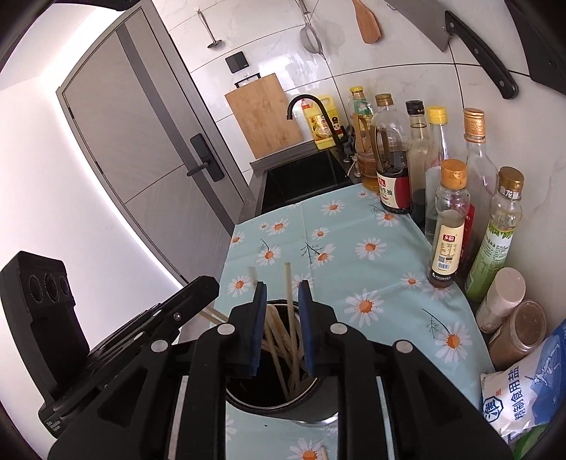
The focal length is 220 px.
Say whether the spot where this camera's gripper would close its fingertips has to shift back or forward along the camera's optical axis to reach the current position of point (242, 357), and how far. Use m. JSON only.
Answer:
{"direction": "back", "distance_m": 0.061}

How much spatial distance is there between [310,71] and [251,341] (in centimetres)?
105.4

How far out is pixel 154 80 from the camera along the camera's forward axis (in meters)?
0.758

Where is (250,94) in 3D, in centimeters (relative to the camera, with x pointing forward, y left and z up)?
(82.7, 13.4, 63.1)

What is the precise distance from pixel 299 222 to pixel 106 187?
4.533 ft

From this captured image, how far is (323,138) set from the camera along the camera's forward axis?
0.908 meters

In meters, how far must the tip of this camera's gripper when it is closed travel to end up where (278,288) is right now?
0.300

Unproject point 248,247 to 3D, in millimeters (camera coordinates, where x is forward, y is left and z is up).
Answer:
(573, 86, -34)

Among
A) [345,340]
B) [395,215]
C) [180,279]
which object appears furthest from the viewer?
[180,279]

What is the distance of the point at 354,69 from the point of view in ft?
1.655

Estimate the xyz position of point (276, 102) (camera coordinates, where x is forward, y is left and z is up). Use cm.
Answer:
(85.0, 2.1, 59.8)

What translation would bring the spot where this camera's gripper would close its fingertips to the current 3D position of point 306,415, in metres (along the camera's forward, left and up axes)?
(0.008, -0.021, -0.118)

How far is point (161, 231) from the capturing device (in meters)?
1.344

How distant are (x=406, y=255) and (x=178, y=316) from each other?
376 millimetres

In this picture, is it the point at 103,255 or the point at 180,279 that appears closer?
the point at 103,255

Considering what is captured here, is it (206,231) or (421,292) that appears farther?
(206,231)

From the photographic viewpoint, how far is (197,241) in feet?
4.598

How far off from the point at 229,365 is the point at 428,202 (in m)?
0.381

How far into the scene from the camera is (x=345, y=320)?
12.36 inches

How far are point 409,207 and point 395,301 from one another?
225 mm

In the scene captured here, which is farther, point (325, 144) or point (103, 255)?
point (103, 255)

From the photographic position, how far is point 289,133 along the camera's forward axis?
0.944 metres

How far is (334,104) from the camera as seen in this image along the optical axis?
0.821 metres

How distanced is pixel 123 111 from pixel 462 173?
142.0 cm

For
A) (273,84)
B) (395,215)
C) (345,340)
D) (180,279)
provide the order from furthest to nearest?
(180,279) > (273,84) > (395,215) > (345,340)

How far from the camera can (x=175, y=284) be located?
165.7 cm

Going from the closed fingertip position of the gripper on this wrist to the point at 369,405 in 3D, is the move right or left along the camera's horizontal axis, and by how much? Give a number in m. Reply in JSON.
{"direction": "right", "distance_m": 0.023}
